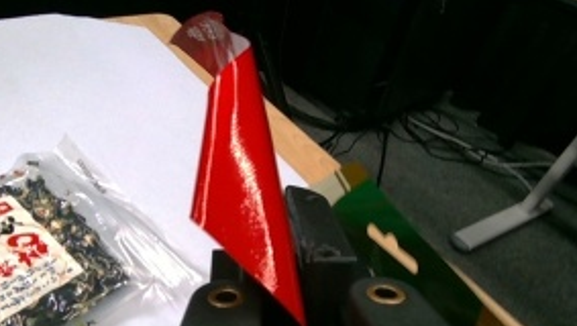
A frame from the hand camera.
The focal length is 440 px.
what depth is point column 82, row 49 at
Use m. 0.54 m
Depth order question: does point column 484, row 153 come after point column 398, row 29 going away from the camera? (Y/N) Y
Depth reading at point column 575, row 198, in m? 1.82 m
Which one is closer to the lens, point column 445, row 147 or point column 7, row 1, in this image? point column 7, row 1
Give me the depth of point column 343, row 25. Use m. 1.64 m
